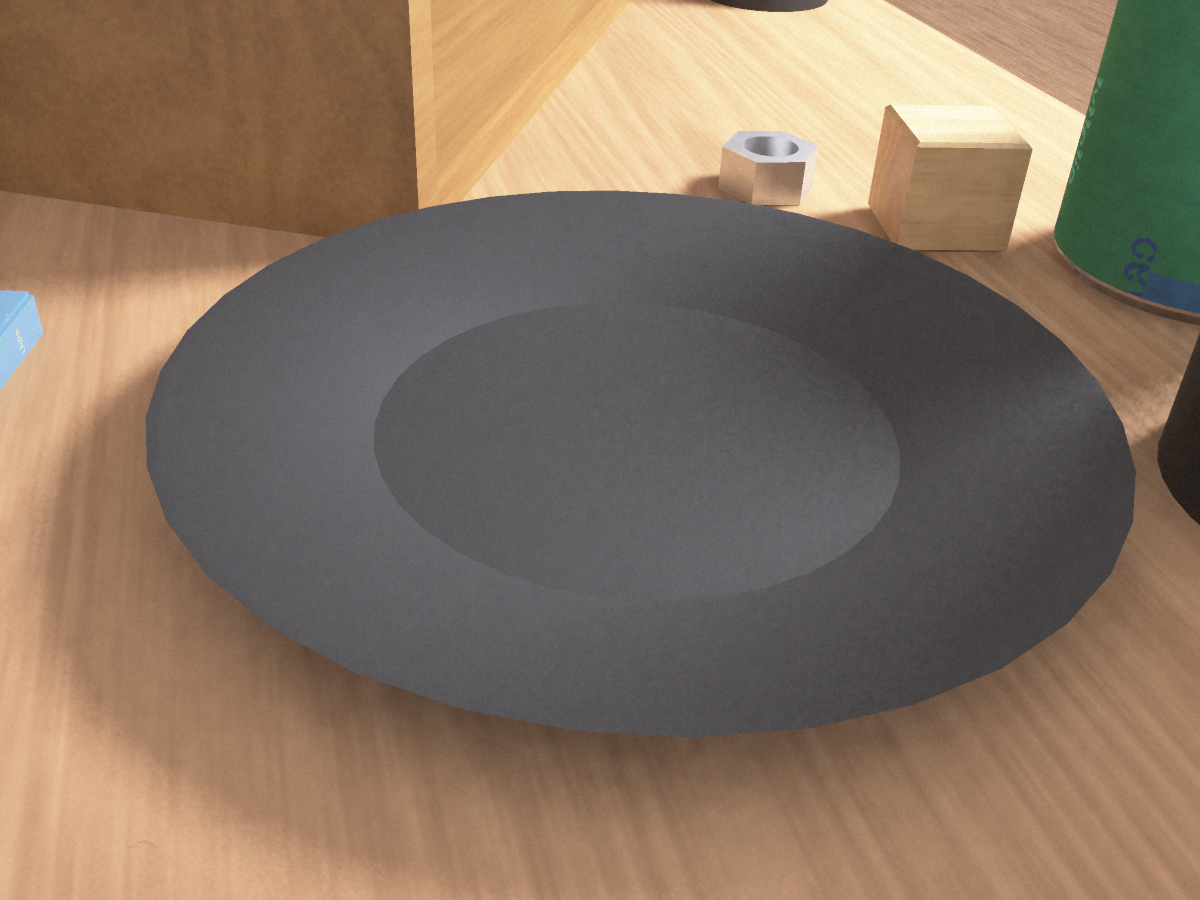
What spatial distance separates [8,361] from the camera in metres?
0.260

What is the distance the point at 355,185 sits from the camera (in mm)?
314

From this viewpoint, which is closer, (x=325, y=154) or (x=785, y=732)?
(x=785, y=732)

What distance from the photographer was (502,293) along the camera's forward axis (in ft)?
0.945

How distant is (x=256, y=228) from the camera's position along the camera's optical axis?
328 millimetres

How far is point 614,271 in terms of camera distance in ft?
0.977

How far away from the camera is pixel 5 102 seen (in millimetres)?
325

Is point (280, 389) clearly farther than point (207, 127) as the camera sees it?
No

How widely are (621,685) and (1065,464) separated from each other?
0.104 meters

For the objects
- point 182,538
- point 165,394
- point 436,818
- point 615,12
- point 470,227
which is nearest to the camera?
point 436,818

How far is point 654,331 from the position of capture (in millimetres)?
281

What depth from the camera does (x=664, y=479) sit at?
233mm

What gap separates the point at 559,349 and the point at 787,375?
52mm

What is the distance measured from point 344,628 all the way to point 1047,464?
13.4 cm

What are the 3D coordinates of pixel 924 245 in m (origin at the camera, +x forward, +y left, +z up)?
(0.331, -0.090, 0.057)

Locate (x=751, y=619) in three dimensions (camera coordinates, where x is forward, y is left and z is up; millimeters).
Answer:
(194, -25, -28)

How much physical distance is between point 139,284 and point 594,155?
0.151m
